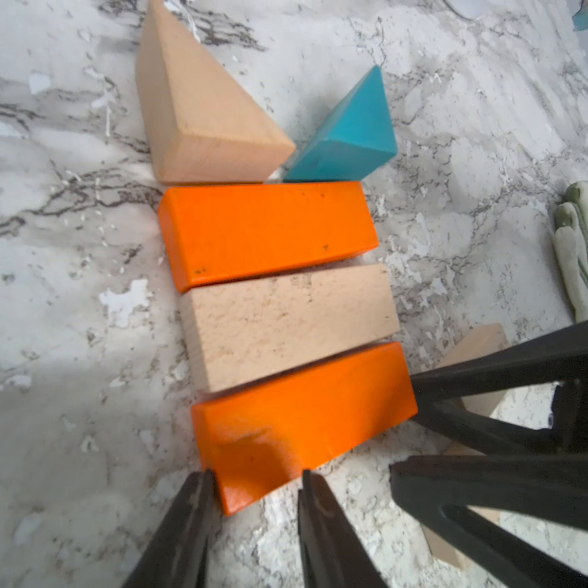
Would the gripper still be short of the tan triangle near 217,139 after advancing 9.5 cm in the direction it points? no
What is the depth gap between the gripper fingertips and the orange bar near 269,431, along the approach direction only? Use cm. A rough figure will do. approximately 1 cm
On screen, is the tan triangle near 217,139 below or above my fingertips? above
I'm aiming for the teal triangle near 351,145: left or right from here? right
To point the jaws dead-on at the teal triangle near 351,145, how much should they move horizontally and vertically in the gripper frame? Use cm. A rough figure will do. 4 cm to the right, 8 cm up
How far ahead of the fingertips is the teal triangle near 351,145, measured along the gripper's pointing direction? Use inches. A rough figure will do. approximately 3 in
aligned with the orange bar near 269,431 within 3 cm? yes
